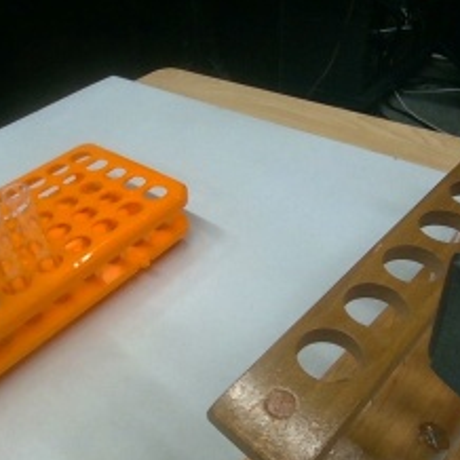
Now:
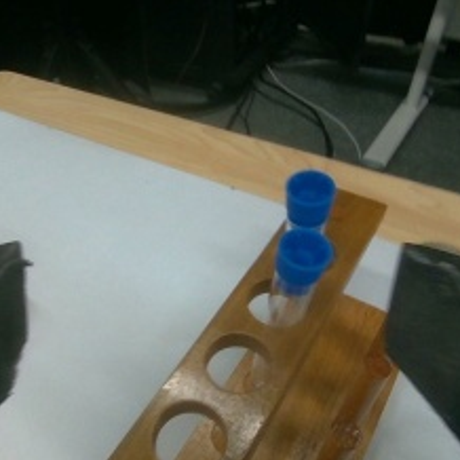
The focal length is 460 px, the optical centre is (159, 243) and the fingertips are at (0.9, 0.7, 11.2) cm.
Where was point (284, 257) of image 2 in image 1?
out of view
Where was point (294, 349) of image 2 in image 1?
out of view
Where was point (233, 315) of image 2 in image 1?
[437, 199]
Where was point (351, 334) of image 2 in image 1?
out of view
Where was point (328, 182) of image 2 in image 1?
out of view
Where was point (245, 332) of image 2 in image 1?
[451, 210]
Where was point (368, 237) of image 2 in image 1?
out of view
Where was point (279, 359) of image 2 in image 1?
out of view
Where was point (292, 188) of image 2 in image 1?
out of view
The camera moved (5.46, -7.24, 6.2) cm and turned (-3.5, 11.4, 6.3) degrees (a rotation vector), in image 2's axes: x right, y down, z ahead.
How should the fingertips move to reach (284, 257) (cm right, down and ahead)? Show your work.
In image 1: out of view, so can't triangulate
Depth by eye ≈ 14.1 cm
Right of the camera = (x - centre x) · depth / focal length = (284 - 159) · 14.1 / 460 = 3.8 cm
Down from the camera = (y - centre y) · depth / focal length = (257 - 243) · 14.1 / 460 = 0.4 cm
From the fingertips = (right, down, depth) - fingertips = (3.8, 0.4, 14.1) - (0.9, 0.7, 11.2) = (2.9, -0.3, 2.9) cm
If I closed now, would that point be between the fingertips? no
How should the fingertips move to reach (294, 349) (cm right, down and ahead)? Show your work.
In image 1: out of view, so can't triangulate
Depth by eye ≈ 15.9 cm
Right of the camera = (x - centre x) · depth / focal length = (294 - 159) · 15.9 / 460 = 4.7 cm
Down from the camera = (y - centre y) · depth / focal length = (349 - 243) · 15.9 / 460 = 3.7 cm
From the fingertips = (right, down, depth) - fingertips = (4.7, 3.7, 15.9) - (0.9, 0.7, 11.2) = (3.8, 3.0, 4.7) cm
If I closed now, would that point be between the fingertips? no
